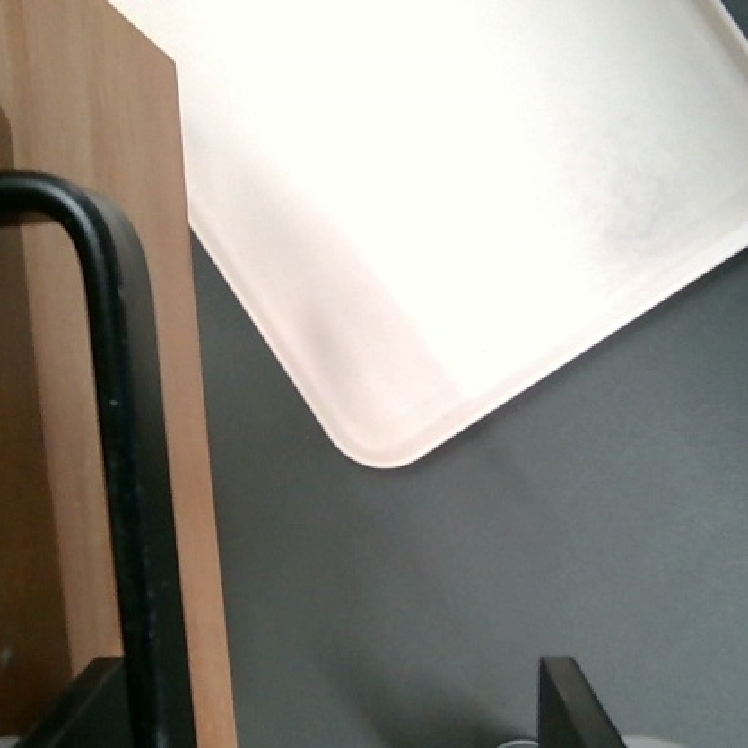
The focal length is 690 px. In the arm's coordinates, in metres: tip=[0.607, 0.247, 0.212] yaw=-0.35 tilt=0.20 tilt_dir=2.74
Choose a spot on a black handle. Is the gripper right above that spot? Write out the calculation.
Black handle: pixel (139, 540)
Where the gripper would land: (437, 477)
Gap right in the image ≈ -0.024 m
Gap up in the image ≈ 0.038 m, ignoring height (the point only appears below the landing spot because of the viewpoint)
Image right, in the arm's axes = (cos(yaw), sin(yaw)) = (cos(-0.35), sin(-0.35)) = (0.939, -0.343)
Image up, in the arm's axes = (-sin(yaw), cos(yaw)) = (0.343, 0.939)
Move = gap right · image right + gap up · image up = -0.024 · (0.939, -0.343) + 0.038 · (0.343, 0.939) = (-0.010, 0.044) m
New position = tip + move = (0.607, 0.247) + (-0.010, 0.044) = (0.597, 0.291) m
Length of the move = √((-0.010)² + 0.044²) = 0.045 m
Lined up (within 0.02 m)? 0.045 ≥ 0.02, so no
